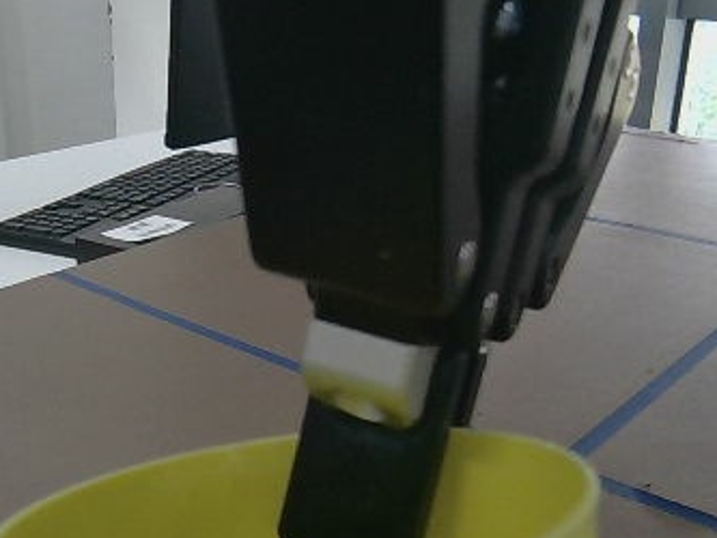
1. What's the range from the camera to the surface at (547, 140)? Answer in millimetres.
141 mm
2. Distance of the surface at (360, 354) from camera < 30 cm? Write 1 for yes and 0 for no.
1
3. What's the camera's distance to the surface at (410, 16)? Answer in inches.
4.5 in
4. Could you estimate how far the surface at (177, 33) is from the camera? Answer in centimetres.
88.2 cm
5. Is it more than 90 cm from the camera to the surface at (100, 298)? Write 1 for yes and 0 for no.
0
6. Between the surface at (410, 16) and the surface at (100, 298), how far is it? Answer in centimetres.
57.5 cm
